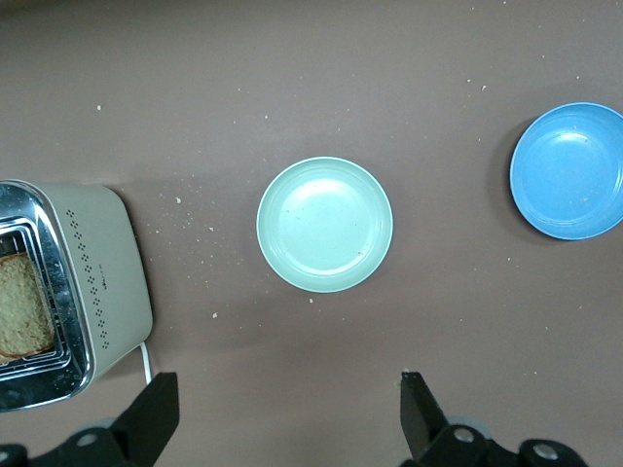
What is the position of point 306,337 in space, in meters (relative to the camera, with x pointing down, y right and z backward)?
(0.156, -0.013, -0.593)

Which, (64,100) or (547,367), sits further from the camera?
(547,367)

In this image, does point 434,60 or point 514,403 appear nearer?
point 434,60

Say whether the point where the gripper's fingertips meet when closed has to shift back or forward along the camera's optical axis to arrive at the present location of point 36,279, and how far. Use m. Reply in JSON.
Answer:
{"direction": "forward", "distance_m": 0.233}

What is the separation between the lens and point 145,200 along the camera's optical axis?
1.867 ft

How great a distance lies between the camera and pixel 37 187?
402 millimetres

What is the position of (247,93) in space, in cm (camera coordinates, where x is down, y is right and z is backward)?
(-21.2, -9.8, -55.5)

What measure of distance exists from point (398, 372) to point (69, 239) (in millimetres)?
494

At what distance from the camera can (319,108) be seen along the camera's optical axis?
0.56 m

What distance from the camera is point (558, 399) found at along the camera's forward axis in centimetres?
60.7

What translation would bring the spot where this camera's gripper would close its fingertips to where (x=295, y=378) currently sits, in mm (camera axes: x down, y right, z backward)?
(163, -20, -436)

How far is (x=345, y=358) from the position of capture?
23.51 inches

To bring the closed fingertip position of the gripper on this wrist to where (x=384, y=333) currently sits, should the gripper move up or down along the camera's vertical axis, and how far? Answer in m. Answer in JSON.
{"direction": "down", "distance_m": 0.088}

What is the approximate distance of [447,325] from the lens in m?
0.59

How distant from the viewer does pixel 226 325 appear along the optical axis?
1.935ft

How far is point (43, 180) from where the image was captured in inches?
22.22

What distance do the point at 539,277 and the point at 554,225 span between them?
0.09 metres

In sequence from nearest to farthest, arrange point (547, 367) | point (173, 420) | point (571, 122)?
point (173, 420), point (571, 122), point (547, 367)

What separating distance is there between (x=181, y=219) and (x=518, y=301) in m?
0.54

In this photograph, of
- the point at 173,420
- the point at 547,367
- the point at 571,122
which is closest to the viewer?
the point at 173,420

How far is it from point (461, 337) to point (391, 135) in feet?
1.09

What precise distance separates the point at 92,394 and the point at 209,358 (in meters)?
0.20

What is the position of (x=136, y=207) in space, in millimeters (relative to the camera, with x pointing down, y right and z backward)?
(-45, -270, -570)

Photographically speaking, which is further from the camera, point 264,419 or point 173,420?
point 264,419

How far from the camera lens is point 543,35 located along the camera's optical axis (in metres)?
0.55

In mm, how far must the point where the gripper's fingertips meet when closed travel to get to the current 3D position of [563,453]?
102

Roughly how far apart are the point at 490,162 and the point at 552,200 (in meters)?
0.11
